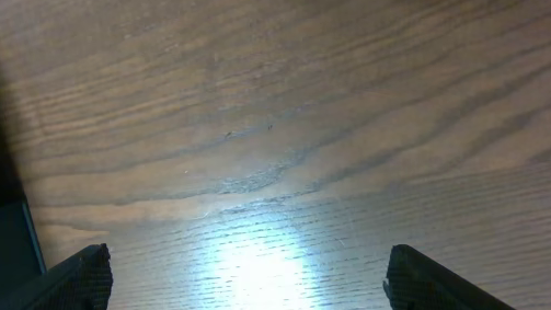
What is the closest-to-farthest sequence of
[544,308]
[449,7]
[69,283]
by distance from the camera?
[69,283], [449,7], [544,308]

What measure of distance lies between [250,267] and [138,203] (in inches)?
3.68

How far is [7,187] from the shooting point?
0.268m

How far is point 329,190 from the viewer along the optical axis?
0.765 feet

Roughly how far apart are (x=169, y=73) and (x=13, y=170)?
0.155 meters

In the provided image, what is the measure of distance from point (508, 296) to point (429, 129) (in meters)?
0.114

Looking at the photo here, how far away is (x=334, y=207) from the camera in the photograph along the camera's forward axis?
23.5 centimetres

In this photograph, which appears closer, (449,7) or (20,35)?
(449,7)

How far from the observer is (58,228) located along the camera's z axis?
269 mm

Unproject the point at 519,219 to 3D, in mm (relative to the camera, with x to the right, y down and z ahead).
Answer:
(143, 38, 220)

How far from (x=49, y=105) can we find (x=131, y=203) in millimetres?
95

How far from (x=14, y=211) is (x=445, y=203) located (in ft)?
0.999

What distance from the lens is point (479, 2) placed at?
200mm

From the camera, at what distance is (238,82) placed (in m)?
0.227

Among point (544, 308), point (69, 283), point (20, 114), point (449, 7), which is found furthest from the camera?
point (20, 114)

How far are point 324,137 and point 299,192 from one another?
40mm

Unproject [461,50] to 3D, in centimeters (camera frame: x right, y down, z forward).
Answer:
(10.4, -5.9, 20.6)

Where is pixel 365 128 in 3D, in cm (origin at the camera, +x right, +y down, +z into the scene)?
(5.4, -1.6, 22.2)

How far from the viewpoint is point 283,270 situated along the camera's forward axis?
249 millimetres

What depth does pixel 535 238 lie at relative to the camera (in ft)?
0.726

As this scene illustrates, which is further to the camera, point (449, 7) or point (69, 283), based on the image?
point (449, 7)

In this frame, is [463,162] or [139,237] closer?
[463,162]

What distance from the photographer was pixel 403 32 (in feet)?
0.683
